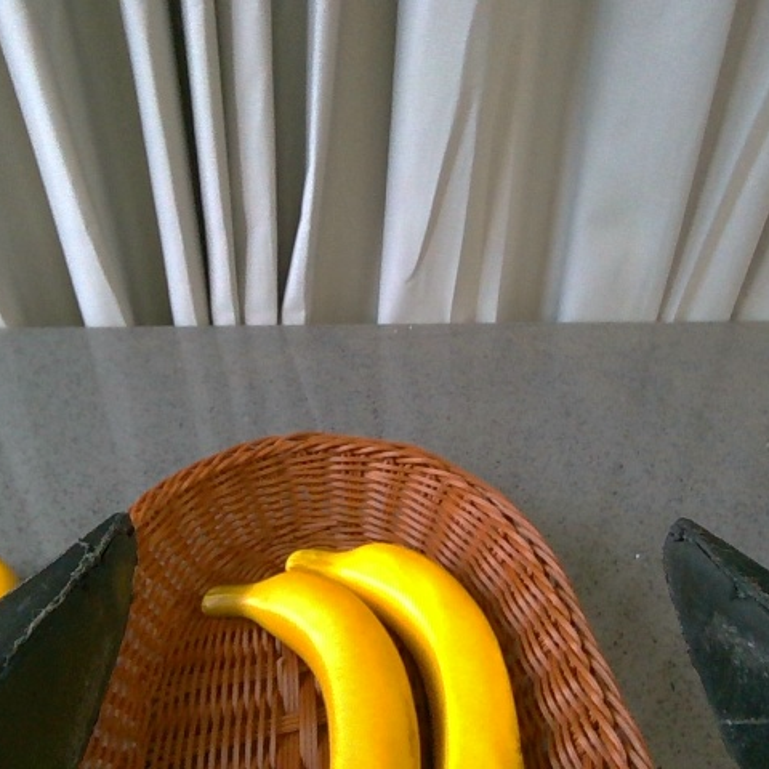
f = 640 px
Toward which side edge of the image should the basket @ (x=207, y=692) be moved to line up with the gripper? right
Should the gripper go down or up in the frame to widen its gap from the basket @ (x=207, y=692)? up
